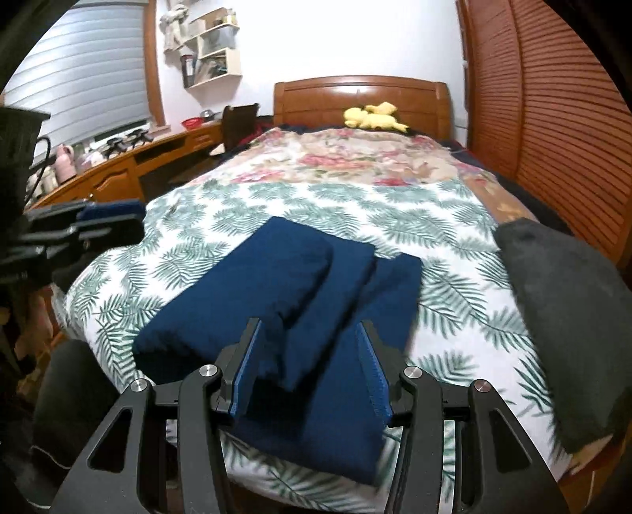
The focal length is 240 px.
The desk at (119, 174) sits 1026 mm from the camera.
The scene depth at the floral quilt at (356, 158) is 1068 mm.
The distance from the camera to point (211, 74) is 1605 mm.
The range from the camera to the yellow plush toy at (373, 115) is 1498 mm.
The distance between the lens and point (234, 375) is 78 mm.
The floral quilt at (356, 158) lies at a distance from the desk at (119, 174) of about 1326 mm.
From the palm-leaf cover at (446, 237) to the yellow plush toy at (373, 115) it is 1498 mm.
Relative to the camera, the palm-leaf cover at (446, 237) sits at a depth of 423 mm.
